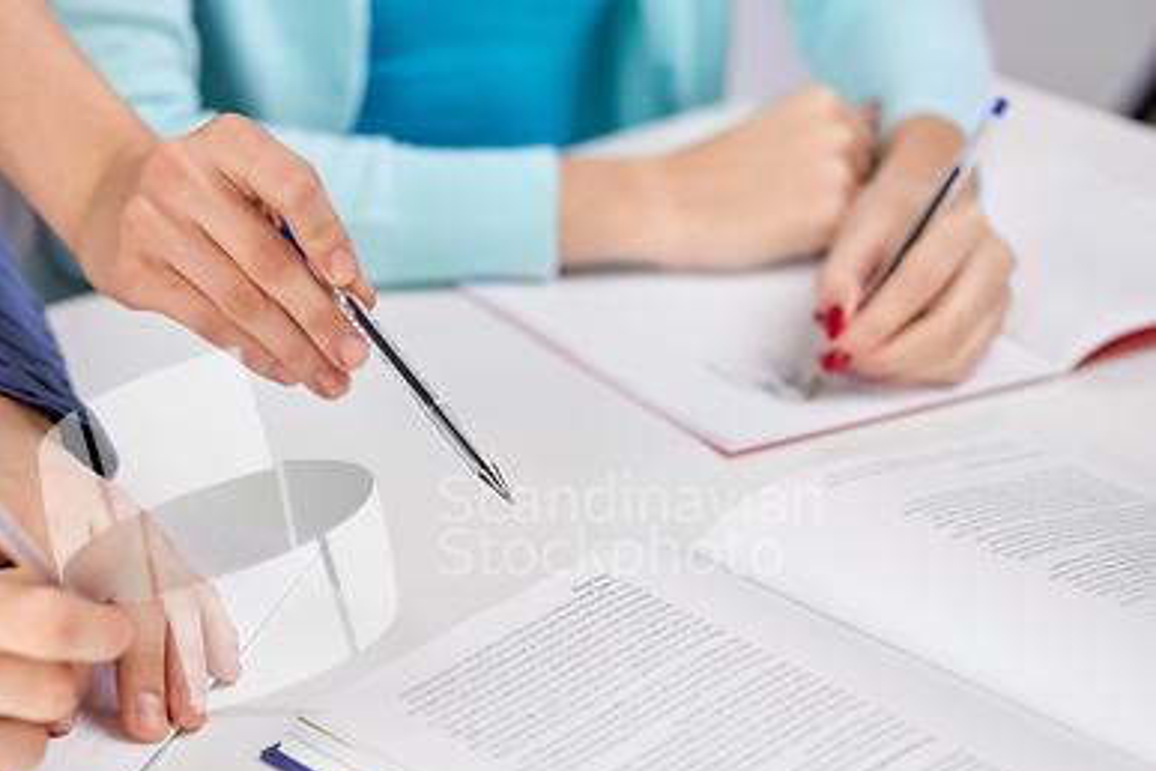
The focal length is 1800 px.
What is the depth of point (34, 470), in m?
0.587
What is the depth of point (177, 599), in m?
0.554
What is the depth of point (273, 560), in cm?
59.2
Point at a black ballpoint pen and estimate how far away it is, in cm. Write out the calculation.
Pixel: (410, 381)
Edges: (282, 225), (512, 500)
Size in pixels = √((512 - 282)² + (500 - 225)²) = 359 px
True size ≈ 11.6 cm
Depth = focal length · true size / size in pixels = 1800 · 11.6 / 359 = 58.2 cm
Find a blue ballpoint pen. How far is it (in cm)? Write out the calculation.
Pixel: (927, 213)
Edges: (805, 392), (1005, 100)
Size in pixels = √((1005 - 805)² + (392 - 100)²) = 354 px
True size ≈ 14.5 cm
Depth = focal length · true size / size in pixels = 1800 · 14.5 / 354 = 73.7 cm
